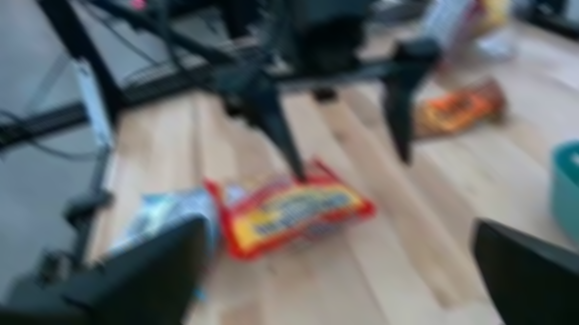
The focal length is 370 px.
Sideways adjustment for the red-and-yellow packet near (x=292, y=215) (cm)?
Left by 2.6 centimetres

